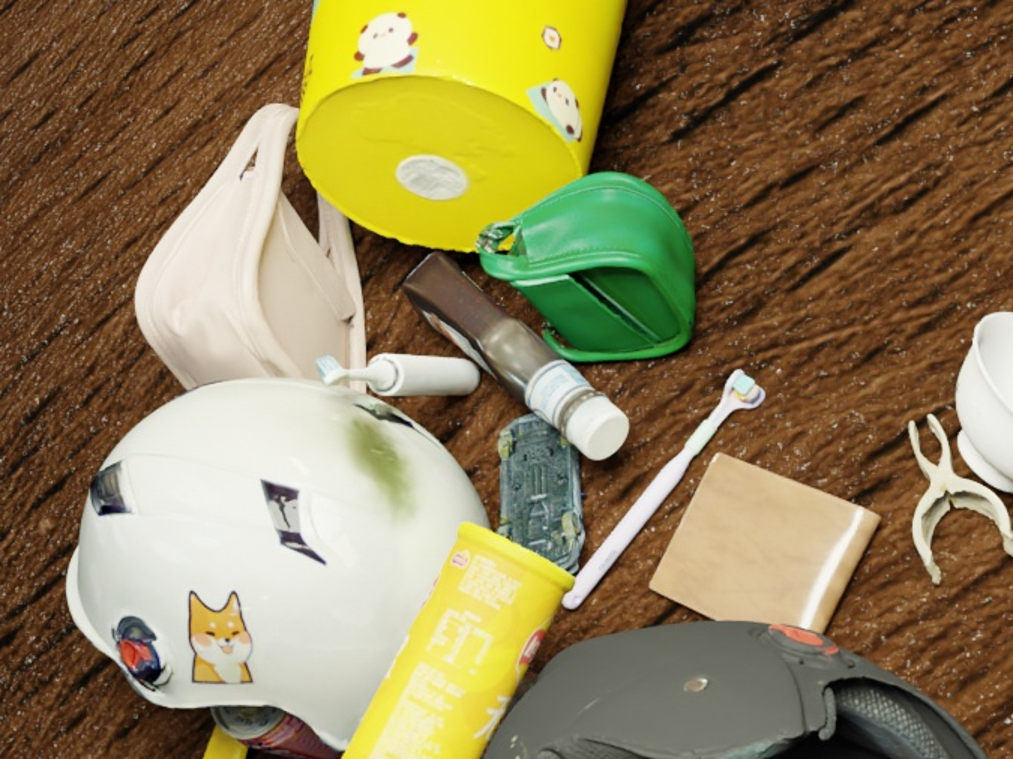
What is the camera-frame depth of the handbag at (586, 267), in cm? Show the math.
Opposite edges: (480, 263), (694, 263)
Actual size across the view ≈ 13.8 cm
Apparent size = 694 - 480 = 214 px
Focal length ≈ 1380 px
Distance = focal length × actual size / apparent size = 1380 × 13.8 / 214 = 89.0 cm
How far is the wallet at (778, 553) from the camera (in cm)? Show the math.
Opposite edges: (684, 512), (845, 590)
Actual size across the view ≈ 11.0 cm
Apparent size = √((845 - 684)² + (590 - 512)²) = 179 px
Distance = focal length × actual size / apparent size = 1380 × 11.0 / 179 = 84.8 cm
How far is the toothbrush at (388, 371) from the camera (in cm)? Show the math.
Opposite edges: (320, 374), (480, 374)
Actual size across the view ≈ 10.1 cm
Apparent size = 480 - 320 = 160 px
Distance = focal length × actual size / apparent size = 1380 × 10.1 / 160 = 87.1 cm
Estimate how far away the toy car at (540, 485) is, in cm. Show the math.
Opposite edges: (525, 414), (575, 575)
Actual size across the view ≈ 11.1 cm
Apparent size = √((575 - 525)² + (575 - 414)²) = 169 px
Distance = focal length × actual size / apparent size = 1380 × 11.1 / 169 = 90.6 cm
